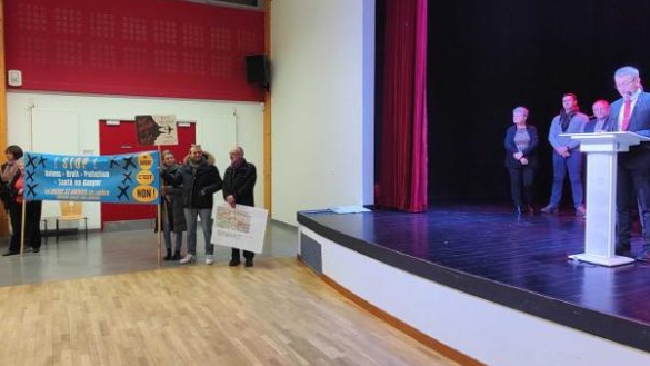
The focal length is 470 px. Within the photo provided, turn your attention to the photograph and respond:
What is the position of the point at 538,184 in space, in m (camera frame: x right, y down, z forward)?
(3.40, 0.01, 7.54)

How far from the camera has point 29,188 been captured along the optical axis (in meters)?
5.52

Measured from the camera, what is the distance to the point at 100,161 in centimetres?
562

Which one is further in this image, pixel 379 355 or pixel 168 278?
pixel 168 278

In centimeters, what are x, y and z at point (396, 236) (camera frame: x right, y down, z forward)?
(58, 44, 388)

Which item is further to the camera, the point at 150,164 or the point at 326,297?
the point at 150,164

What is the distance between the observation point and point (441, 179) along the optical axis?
24.7 ft

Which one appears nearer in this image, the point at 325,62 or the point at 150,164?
the point at 150,164

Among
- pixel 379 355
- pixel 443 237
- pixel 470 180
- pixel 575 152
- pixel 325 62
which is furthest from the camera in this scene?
pixel 470 180

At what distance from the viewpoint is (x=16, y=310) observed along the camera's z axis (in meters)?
3.58

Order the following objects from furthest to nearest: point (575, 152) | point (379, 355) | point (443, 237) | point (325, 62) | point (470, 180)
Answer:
point (470, 180) > point (325, 62) > point (575, 152) > point (443, 237) > point (379, 355)

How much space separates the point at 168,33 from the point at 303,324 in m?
6.33

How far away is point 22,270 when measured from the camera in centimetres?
483

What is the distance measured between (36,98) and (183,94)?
2.22m

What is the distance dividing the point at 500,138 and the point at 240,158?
4.38 m

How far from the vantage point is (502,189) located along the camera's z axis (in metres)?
7.73

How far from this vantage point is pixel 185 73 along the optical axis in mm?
8055

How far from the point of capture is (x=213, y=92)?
27.3ft

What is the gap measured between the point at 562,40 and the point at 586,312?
5730mm

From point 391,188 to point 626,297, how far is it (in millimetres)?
3550

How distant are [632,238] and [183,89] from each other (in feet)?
22.3

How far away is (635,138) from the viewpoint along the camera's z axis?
275 centimetres

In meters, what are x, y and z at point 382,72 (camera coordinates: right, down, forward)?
(0.73, -1.40, 5.92)
